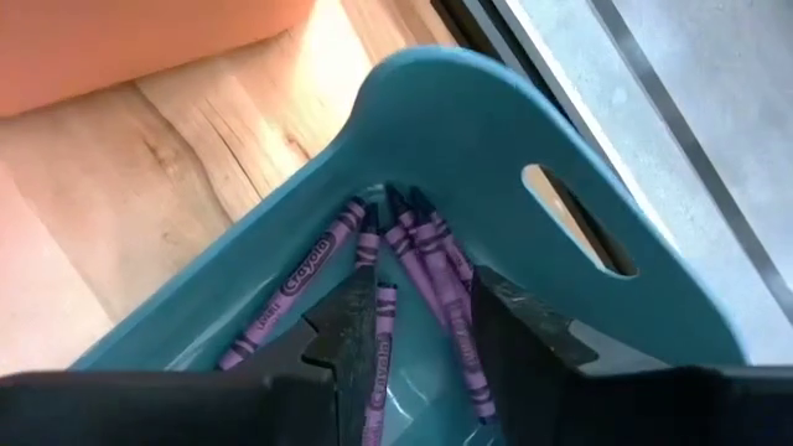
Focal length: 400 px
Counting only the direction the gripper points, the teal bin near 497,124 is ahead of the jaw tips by 2.0 cm.
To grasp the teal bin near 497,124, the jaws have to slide right.
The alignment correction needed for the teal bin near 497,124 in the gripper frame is 1.9 cm to the right and 4.1 cm up.
